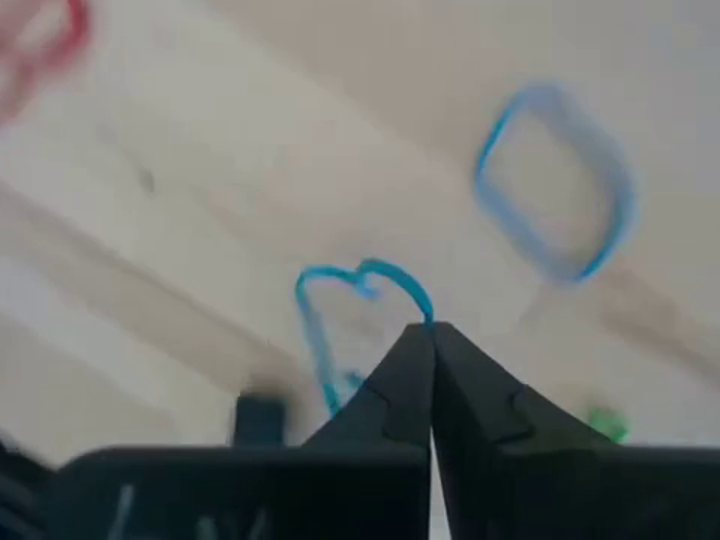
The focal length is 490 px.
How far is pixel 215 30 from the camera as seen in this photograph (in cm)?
17.0

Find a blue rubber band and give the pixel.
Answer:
(339,324)

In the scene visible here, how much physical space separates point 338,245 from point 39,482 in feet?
0.506

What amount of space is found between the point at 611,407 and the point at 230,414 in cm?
14.5

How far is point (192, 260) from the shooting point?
18.2cm

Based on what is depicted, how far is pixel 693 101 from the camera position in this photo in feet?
0.528

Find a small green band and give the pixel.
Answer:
(605,428)

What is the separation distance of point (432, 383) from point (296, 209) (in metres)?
0.113

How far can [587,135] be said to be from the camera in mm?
165

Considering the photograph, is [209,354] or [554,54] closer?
[554,54]

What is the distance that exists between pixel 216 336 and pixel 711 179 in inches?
7.37

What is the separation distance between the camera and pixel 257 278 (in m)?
0.181

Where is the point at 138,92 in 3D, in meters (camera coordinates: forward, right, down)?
(0.175, -0.078, -0.063)

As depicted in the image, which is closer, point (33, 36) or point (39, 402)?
point (33, 36)

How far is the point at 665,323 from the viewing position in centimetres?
17.2

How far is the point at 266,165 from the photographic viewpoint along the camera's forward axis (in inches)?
6.90

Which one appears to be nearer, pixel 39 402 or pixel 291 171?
pixel 291 171

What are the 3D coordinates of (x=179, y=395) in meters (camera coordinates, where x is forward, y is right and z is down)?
(0.190, -0.069, 0.048)

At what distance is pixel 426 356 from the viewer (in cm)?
8.5
